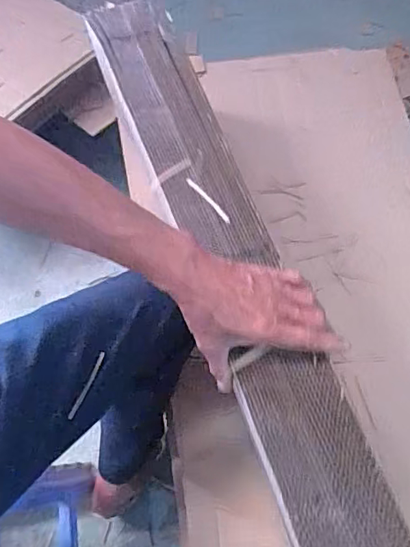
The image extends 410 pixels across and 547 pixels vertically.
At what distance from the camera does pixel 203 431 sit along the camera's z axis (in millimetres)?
700

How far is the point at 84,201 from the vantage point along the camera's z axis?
0.407m

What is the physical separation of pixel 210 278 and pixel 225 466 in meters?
0.347

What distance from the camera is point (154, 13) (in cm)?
71.3

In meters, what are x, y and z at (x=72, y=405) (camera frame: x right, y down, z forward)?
(-0.140, 0.142, 0.526)

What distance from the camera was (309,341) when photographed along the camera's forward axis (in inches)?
18.06

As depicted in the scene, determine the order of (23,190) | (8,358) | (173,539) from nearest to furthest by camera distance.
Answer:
(23,190)
(8,358)
(173,539)

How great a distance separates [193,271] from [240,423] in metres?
0.338

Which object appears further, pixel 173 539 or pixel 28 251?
pixel 28 251

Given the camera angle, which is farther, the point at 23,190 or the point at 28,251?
the point at 28,251

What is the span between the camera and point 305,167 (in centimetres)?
85.6

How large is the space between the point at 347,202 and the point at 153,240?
1.619 feet

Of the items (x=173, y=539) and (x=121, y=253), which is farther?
(x=173, y=539)

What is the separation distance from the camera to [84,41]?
3.542ft

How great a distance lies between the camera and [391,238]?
795mm

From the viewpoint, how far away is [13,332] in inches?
20.71

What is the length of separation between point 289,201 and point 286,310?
400 millimetres

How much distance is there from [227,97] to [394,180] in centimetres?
34.3

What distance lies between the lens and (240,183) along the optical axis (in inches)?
22.44

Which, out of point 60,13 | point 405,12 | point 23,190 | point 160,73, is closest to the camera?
point 23,190

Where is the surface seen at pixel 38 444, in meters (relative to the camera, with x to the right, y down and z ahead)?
(-0.170, 0.177, 0.506)

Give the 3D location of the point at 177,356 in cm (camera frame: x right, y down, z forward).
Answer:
(-3.5, 11.0, 64.1)

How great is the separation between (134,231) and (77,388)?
0.203 m
